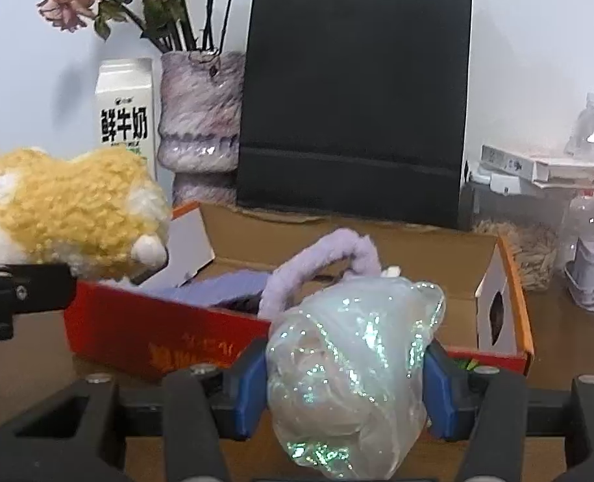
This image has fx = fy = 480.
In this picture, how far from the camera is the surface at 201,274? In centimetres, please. about 50.7 centimetres
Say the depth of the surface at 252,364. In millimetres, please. about 114 millimetres
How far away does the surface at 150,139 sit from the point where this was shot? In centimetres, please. about 55.9 centimetres
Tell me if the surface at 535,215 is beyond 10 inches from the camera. yes
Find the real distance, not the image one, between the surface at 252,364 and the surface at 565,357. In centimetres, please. about 33.9 centimetres
